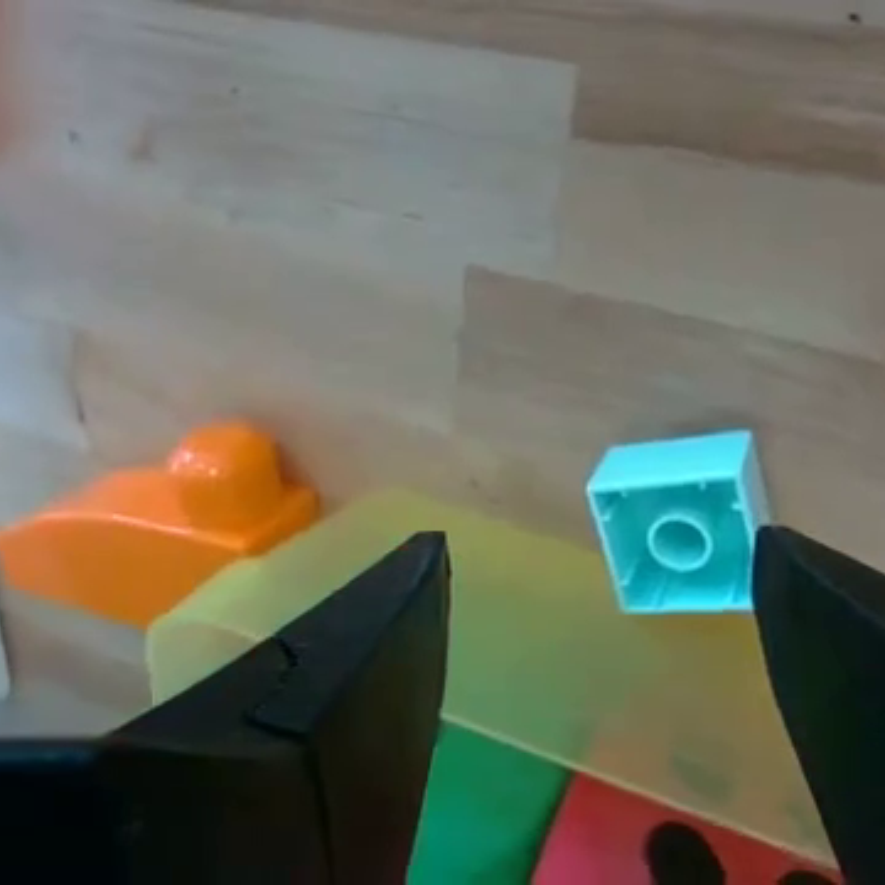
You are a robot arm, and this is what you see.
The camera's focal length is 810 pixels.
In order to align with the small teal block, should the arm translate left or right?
Confirmed: right.
